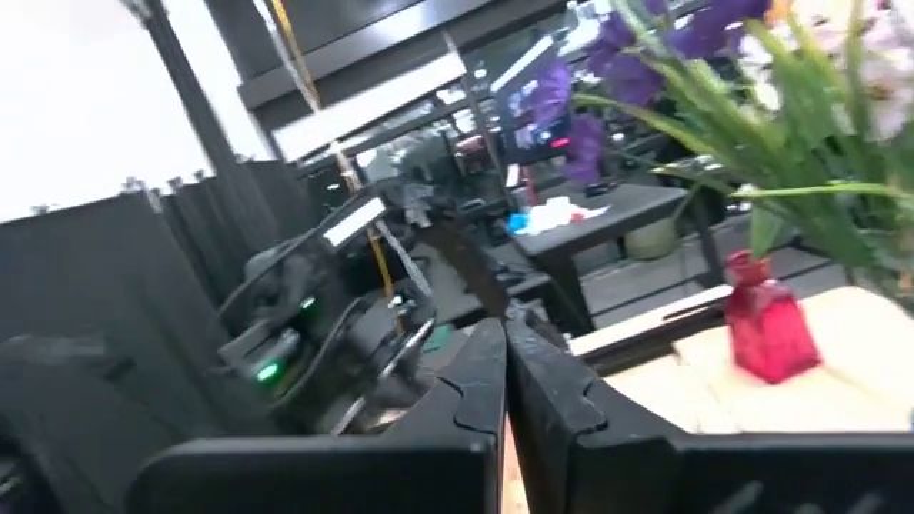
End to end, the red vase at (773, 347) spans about 11.7 cm.
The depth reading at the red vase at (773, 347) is 40.3 cm.
